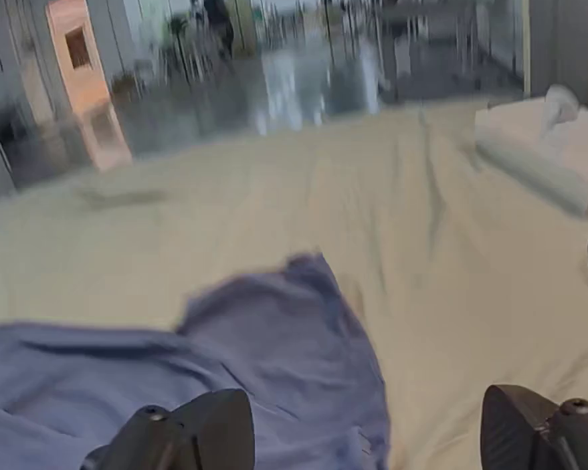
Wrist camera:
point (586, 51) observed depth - 55.5 cm
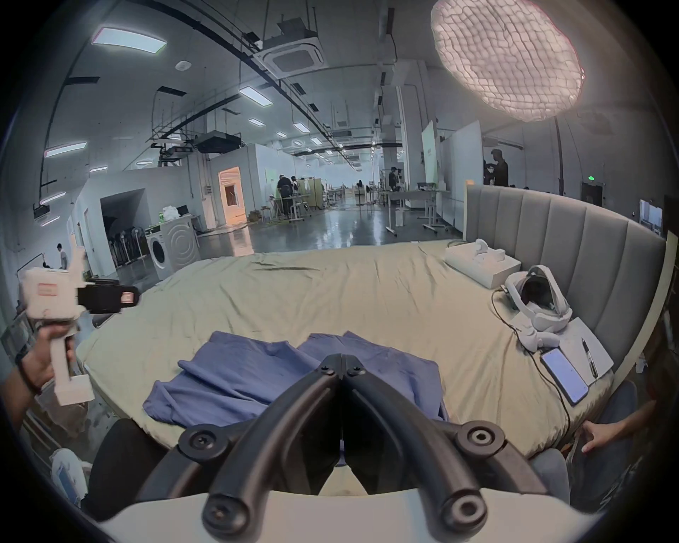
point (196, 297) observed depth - 73.8 cm
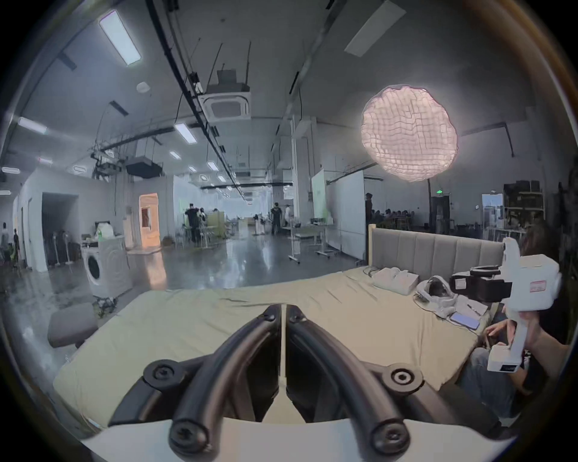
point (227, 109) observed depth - 280.5 cm
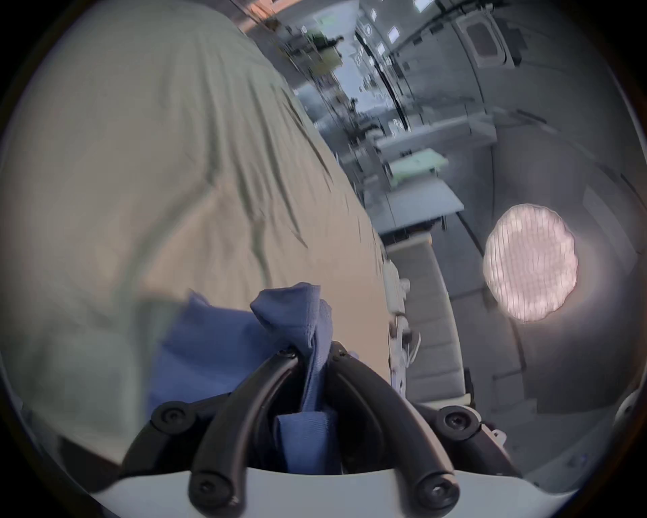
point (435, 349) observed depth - 86.4 cm
